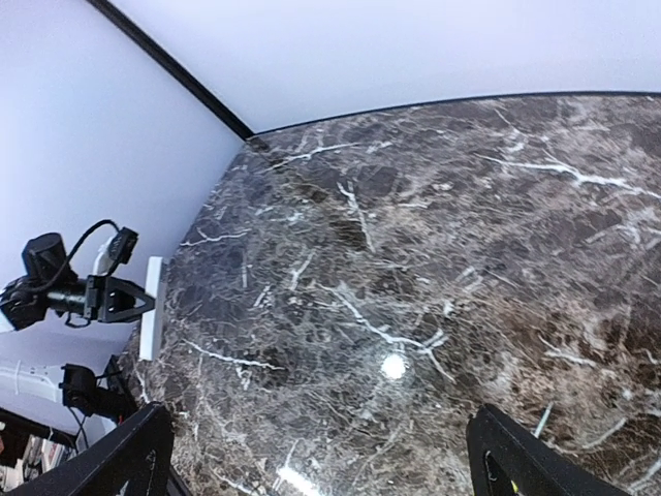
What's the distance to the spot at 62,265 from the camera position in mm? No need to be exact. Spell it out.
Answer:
Four hundred twenty-nine millimetres
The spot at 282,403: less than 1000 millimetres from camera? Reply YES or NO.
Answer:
YES
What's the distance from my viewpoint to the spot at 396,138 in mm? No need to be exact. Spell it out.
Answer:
Five hundred thirty-eight millimetres
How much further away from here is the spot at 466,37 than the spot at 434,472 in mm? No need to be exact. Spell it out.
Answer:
One hundred fifty-two millimetres
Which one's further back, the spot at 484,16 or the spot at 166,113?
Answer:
The spot at 166,113
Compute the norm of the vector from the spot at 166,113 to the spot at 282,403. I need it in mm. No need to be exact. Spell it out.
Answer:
Seven hundred eighty millimetres
